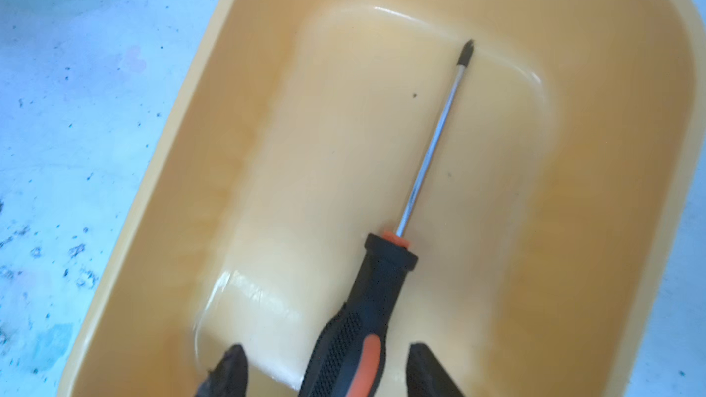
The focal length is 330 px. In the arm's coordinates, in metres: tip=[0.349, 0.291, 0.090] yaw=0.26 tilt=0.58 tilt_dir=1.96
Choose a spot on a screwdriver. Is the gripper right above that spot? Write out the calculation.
Screwdriver: pixel (348, 357)
Where the gripper would land: (342, 295)
Offset right in the picture: about 0.003 m
Offset up in the picture: about -0.020 m
Picture right, in the arm's axes = (cos(yaw), sin(yaw)) = (cos(0.26), sin(0.26)) = (0.966, 0.257)
Picture up, in the arm's axes = (-sin(yaw), cos(yaw)) = (-0.257, 0.966)
Move = offset right * picture right + offset up * picture up = 0.003 * (0.966, 0.257) + (-0.020) * (-0.257, 0.966) = (0.008, -0.019) m
Target = tip + move = (0.349, 0.291) + (0.008, -0.019) = (0.357, 0.272) m
Distance to move = sqrt(0.008^2 + (-0.019)^2) = 0.021 m
Lined up (within 0.02 m)? 0.021 >= 0.02, so no
